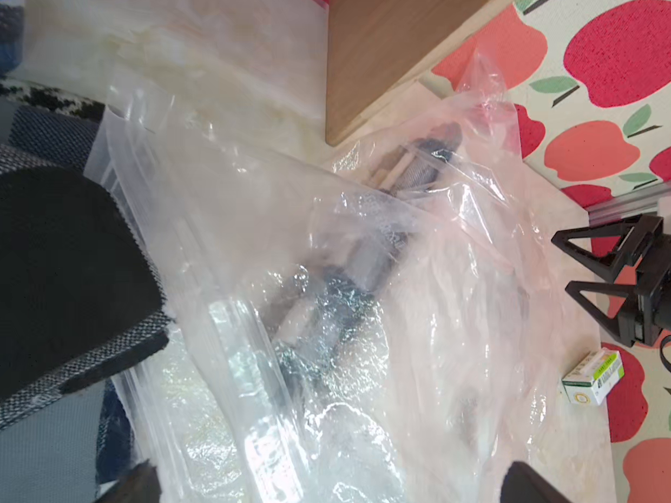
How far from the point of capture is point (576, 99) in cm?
59.4

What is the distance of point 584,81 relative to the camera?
566mm

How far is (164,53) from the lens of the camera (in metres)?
0.33

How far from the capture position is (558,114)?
24.52 inches

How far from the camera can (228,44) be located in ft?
1.20

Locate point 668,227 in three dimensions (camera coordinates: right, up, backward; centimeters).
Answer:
(30.6, 1.9, -33.6)

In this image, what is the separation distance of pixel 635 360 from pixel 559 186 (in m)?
0.36

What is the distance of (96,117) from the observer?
0.791ft

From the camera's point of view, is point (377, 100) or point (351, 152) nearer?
point (377, 100)

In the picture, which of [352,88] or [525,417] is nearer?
[352,88]

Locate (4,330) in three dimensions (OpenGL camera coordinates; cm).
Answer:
(-14.5, -3.3, -15.7)

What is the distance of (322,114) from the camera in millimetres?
417

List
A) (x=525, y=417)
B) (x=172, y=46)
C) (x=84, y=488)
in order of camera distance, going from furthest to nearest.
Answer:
1. (x=525, y=417)
2. (x=172, y=46)
3. (x=84, y=488)

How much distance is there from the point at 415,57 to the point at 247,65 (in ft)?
0.56

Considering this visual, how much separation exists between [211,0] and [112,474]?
0.39 metres

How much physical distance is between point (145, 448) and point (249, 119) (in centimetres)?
27.7

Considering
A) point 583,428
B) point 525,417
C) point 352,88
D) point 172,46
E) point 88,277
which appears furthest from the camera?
point 583,428

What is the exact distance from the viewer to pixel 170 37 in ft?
1.09

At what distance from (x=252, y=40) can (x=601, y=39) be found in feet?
1.52

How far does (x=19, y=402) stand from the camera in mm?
167

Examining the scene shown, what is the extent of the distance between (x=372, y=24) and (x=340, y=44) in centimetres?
5.7

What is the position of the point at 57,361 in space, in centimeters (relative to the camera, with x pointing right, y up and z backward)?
(-13.0, -4.8, -16.6)
